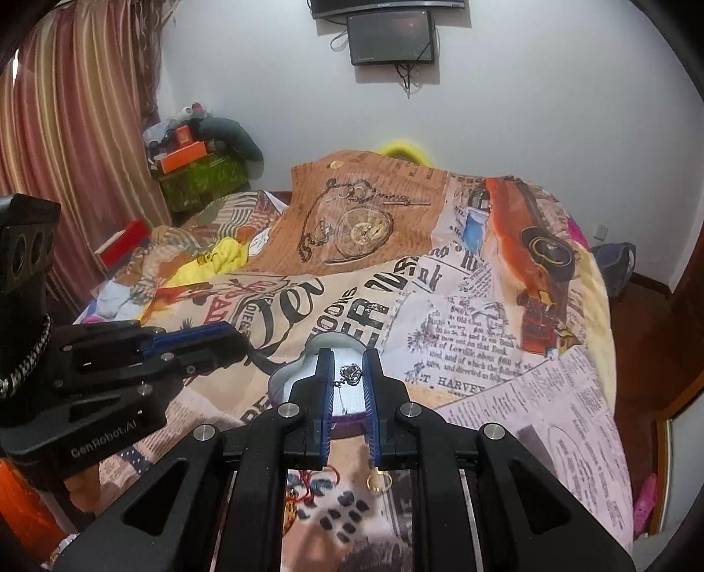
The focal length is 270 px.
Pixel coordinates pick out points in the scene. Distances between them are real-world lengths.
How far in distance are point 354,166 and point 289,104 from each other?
102.4cm

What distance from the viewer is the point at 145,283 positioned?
701 millimetres

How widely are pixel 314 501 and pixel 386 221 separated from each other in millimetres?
513

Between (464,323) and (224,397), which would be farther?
(464,323)

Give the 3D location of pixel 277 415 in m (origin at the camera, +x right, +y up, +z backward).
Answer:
(-0.020, -0.038, -0.075)

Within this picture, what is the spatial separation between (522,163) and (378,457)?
1.45m

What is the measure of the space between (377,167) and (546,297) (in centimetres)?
51.8

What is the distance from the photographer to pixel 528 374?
0.22 metres

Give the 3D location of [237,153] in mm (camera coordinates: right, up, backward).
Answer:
(-667, 866, -1471)

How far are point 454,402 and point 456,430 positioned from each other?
6.83 inches

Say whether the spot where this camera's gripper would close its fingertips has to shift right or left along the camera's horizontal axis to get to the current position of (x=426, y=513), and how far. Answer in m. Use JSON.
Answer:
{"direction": "right", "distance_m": 0.017}

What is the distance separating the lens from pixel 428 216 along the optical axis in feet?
1.69

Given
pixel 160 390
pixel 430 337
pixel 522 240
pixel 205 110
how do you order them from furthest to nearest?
pixel 205 110, pixel 522 240, pixel 430 337, pixel 160 390

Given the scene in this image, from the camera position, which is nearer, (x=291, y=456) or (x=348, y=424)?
(x=291, y=456)

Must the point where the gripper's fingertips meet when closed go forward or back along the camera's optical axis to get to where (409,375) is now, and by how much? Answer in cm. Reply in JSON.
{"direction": "forward", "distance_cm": 12.3}

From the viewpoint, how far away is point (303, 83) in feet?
3.74

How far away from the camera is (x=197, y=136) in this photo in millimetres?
1196

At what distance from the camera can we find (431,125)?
1.09m

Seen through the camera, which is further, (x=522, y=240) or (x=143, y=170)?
(x=143, y=170)

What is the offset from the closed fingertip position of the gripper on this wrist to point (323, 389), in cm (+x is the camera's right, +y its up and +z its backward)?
(-0.8, 0.2, 4.0)

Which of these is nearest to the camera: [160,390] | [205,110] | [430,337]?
[160,390]

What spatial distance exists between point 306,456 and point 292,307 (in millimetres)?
296

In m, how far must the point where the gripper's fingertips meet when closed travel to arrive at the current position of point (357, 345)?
0.12

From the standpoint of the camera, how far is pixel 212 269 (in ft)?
1.85

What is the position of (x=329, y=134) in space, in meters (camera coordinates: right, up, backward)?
(-0.073, 0.856, -1.315)

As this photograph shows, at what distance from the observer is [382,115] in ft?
3.78

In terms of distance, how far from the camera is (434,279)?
37.0 cm
